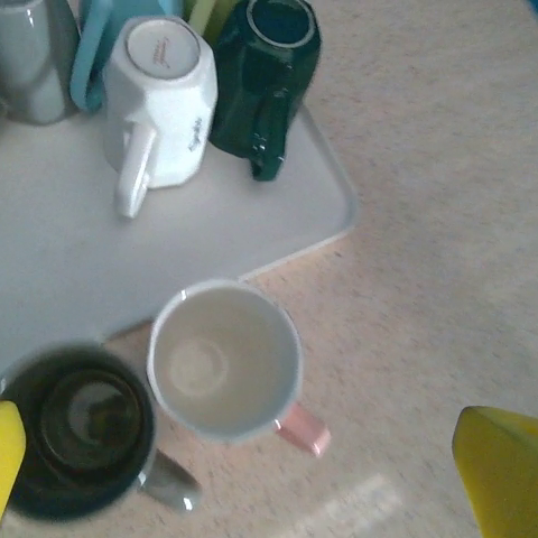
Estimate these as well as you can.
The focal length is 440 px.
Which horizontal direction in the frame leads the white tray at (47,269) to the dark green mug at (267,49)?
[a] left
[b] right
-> [b]
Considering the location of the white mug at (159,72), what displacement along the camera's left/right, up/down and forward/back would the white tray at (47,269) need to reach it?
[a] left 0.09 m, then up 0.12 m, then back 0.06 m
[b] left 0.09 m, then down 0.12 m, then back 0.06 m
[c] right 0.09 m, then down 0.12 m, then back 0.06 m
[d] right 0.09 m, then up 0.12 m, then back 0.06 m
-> [d]
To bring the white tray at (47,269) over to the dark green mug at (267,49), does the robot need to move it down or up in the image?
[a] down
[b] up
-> [b]
